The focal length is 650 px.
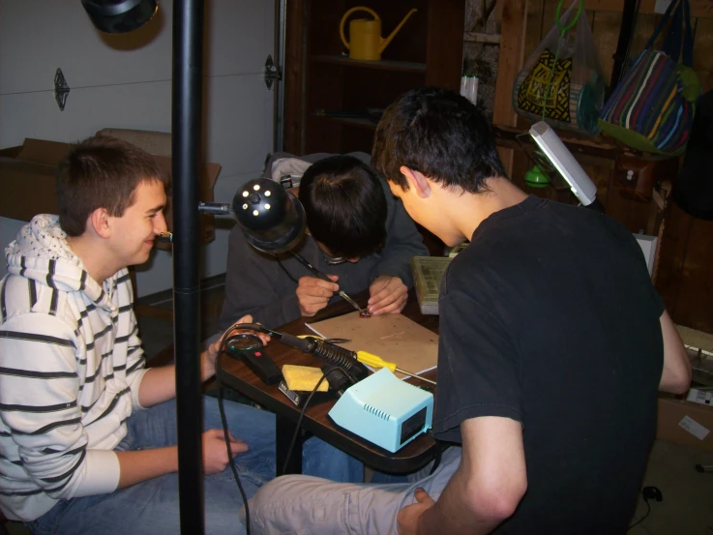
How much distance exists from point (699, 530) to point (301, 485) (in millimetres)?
1484

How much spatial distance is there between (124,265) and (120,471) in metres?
0.45

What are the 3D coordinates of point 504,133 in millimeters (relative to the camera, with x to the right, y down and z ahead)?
(677, -610, 2987)

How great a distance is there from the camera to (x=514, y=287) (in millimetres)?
940

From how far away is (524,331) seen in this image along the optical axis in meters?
0.94

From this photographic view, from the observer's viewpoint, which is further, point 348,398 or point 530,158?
point 530,158

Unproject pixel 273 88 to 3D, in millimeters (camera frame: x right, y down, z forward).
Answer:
(-472, -1015, 3703)

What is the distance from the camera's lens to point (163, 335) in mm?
3232

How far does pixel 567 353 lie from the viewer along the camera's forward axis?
37.6 inches

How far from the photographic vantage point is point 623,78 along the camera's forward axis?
234 cm

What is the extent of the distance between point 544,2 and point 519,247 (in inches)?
88.1

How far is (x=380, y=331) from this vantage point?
1.60 metres

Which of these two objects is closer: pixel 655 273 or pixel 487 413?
pixel 487 413

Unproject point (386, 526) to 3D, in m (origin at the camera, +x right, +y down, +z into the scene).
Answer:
(0.05, 0.47, 1.19)

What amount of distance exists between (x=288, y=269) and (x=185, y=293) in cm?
111

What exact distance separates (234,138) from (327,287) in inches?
83.8

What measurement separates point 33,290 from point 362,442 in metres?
0.69

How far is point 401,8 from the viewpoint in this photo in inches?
136

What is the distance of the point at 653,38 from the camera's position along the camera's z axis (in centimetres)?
229

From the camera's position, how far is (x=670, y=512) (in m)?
2.16

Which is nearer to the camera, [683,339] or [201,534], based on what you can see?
[201,534]

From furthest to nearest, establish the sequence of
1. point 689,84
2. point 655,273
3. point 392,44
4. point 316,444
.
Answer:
point 392,44 > point 655,273 > point 689,84 > point 316,444

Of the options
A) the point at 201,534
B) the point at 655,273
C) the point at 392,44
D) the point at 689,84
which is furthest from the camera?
the point at 392,44
